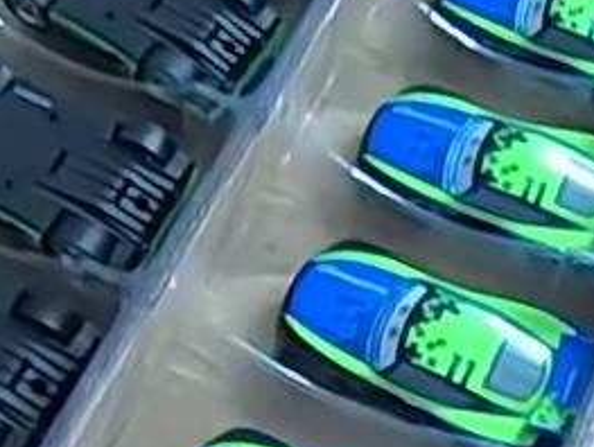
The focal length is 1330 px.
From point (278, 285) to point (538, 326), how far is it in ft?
0.319

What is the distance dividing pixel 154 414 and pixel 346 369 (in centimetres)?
6.8

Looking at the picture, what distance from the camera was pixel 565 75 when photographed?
524mm

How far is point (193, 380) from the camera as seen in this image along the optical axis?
0.477 meters

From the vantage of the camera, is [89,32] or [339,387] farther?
[89,32]

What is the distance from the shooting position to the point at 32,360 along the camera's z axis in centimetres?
44.8

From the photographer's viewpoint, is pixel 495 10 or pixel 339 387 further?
pixel 495 10

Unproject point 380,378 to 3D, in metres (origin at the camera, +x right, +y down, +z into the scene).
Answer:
(0.029, 0.053, 0.457)

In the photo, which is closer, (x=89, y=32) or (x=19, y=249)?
(x=19, y=249)

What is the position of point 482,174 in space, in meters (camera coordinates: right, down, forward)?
(0.068, -0.018, 0.491)

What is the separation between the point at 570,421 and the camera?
43.8 centimetres

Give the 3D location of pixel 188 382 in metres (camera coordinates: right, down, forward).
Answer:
(-0.038, 0.057, 0.477)

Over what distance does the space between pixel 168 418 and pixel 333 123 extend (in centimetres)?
13.9

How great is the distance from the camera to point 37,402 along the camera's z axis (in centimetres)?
44.3

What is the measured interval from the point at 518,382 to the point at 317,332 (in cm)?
7.1

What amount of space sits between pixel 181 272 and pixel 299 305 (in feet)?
0.156

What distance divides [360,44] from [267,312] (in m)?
0.132

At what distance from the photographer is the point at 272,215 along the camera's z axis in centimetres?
51.4

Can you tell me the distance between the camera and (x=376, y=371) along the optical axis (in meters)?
0.457

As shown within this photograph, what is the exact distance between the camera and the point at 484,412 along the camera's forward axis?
44.9cm

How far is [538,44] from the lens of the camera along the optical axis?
0.531m
